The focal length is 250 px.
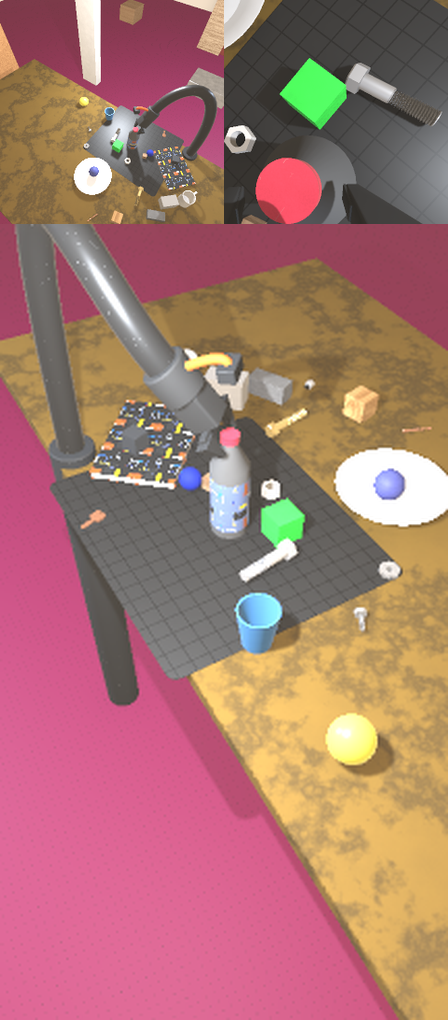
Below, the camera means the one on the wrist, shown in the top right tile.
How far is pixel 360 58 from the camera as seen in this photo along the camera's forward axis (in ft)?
1.09

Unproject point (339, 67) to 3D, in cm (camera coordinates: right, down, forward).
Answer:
(0.3, -5.5, 33.1)

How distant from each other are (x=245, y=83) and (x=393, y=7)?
211 mm

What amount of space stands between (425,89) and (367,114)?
0.07m

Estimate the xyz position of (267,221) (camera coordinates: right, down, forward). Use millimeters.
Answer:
(-84, 135, 293)

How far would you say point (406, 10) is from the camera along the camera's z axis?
34.3cm

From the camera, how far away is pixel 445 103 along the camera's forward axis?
0.32 meters

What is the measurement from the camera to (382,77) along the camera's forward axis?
12.82 inches

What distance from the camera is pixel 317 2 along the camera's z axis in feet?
1.16

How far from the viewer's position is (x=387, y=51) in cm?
33.3

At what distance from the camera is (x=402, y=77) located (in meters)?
0.32

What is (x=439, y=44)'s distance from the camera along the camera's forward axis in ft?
1.08

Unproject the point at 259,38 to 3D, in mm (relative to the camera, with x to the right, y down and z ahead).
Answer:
(-105, -100, 346)

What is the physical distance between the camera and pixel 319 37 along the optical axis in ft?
1.12
